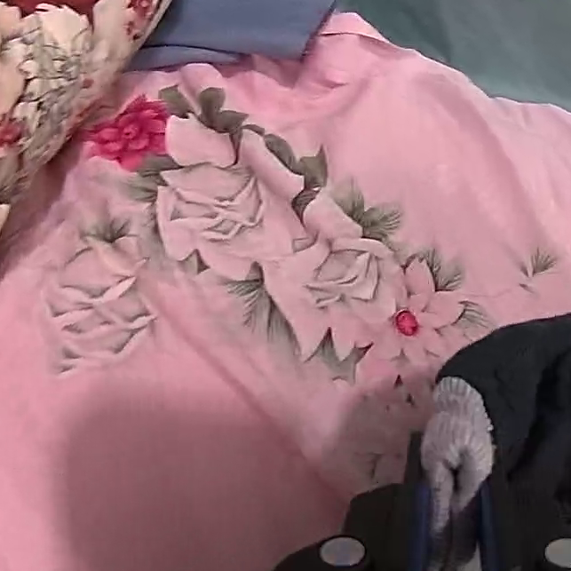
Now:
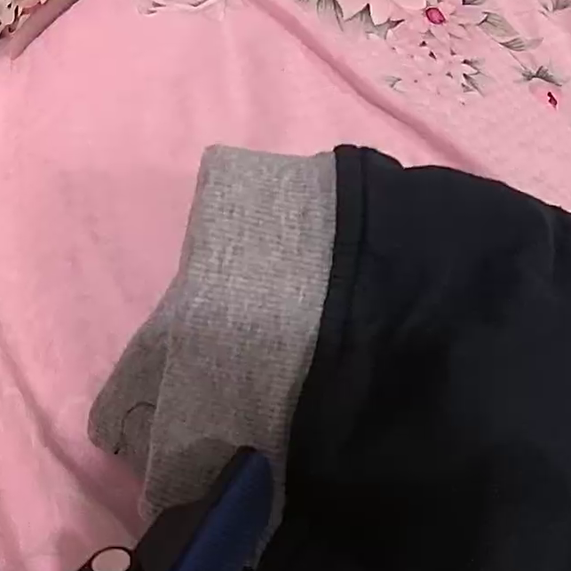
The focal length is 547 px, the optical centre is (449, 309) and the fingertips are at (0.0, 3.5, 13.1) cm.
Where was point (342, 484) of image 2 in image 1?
out of view
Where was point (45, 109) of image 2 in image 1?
out of view
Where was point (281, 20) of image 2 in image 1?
[225, 373]
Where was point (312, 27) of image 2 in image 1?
[262, 379]
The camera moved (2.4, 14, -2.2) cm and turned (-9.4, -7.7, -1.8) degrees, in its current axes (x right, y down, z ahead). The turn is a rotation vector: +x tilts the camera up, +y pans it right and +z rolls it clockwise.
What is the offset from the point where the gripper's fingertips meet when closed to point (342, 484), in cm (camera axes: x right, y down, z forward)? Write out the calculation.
In image 1: out of view, so can't triangulate
Estimated depth: about 10.9 cm
Right of the camera: about -2.2 cm
Down from the camera: about 3.7 cm
From the fingertips = (right, down, depth) - fingertips = (-2.2, 3.7, 10.9) - (0.0, 3.5, 13.1) = (-2.2, 0.2, -2.2) cm
Between the fingers? maybe
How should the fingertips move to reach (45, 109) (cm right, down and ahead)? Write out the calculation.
In image 1: out of view, so can't triangulate
Estimated depth: about 17.1 cm
Right of the camera: about -16.9 cm
Down from the camera: about -8.3 cm
From the fingertips = (right, down, depth) - fingertips = (-16.9, -8.3, 17.1) - (0.0, 3.5, 13.1) = (-16.9, -11.8, 4.0) cm
Between the fingers? no
